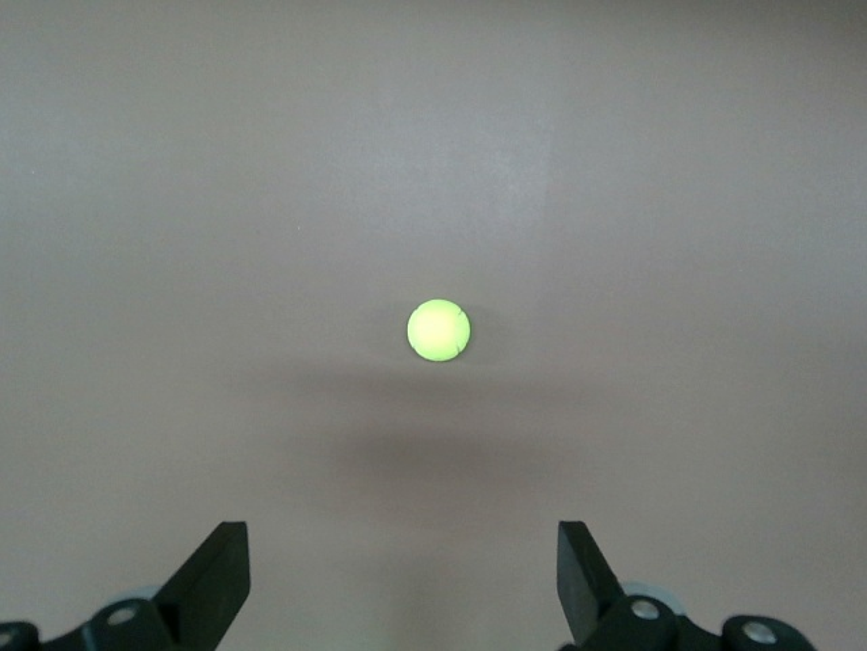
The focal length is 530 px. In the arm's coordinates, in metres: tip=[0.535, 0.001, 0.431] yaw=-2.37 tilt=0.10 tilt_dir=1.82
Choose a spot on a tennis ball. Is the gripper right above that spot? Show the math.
Tennis ball: pixel (439, 330)
Going straight down, the gripper lands at: (445, 328)
Error right in the image ~ -0.007 m
Error up in the image ~ -0.002 m
Image right, in the arm's axes = (cos(yaw), sin(yaw)) = (cos(-2.37), sin(-2.37)) = (-0.717, -0.697)
Image up, in the arm's axes = (-sin(yaw), cos(yaw)) = (0.697, -0.717)
Move = error right * image right + error up * image up = -0.007 * (-0.717, -0.697) + (-0.002) * (0.697, -0.717) = (0.004, 0.006) m
New position = tip + move = (0.535, 0.001) + (0.004, 0.006) = (0.539, 0.007) m
Distance to move = sqrt(0.004**2 + 0.006**2) = 0.007 m
Lined up (within 0.02 m)? 0.007 < 0.02, so yes
